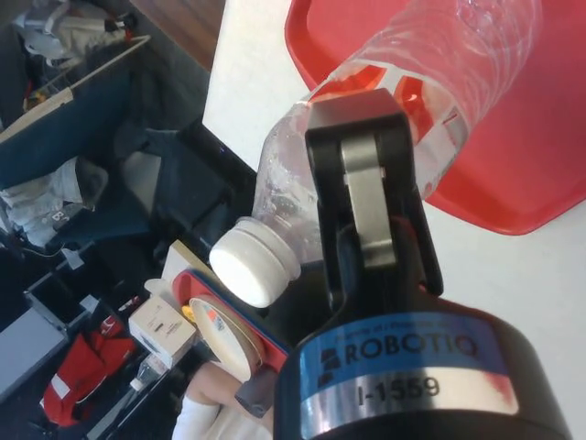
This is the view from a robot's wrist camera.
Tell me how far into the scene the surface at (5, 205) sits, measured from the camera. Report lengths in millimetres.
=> 1946
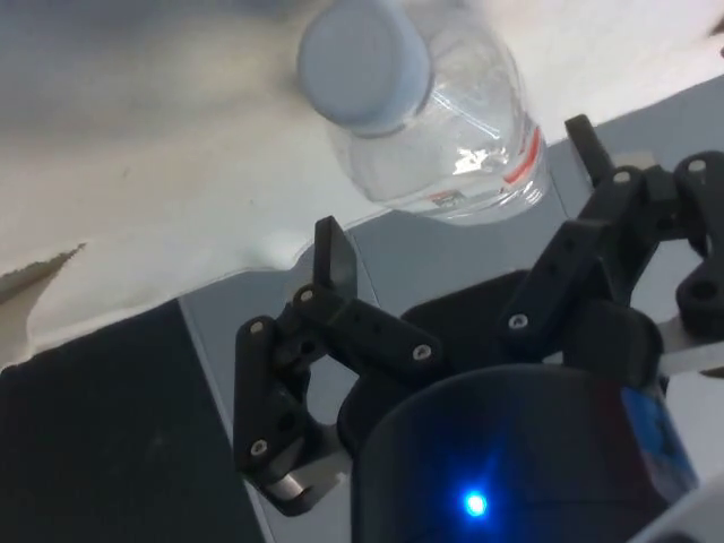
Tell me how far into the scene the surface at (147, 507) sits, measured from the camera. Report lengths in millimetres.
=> 1160
